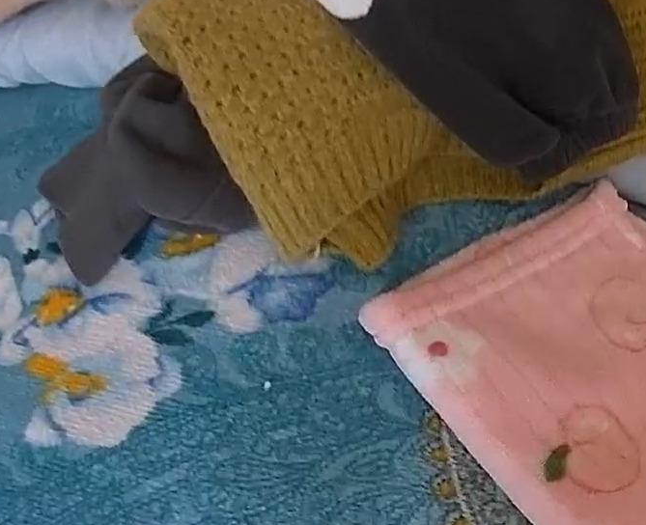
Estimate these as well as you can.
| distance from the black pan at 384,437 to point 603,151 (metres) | Not visible |
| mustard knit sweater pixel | 329,103 |
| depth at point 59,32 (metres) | 0.342 |
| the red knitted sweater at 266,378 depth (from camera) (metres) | Not visible |
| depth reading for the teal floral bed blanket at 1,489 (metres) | 0.226 |
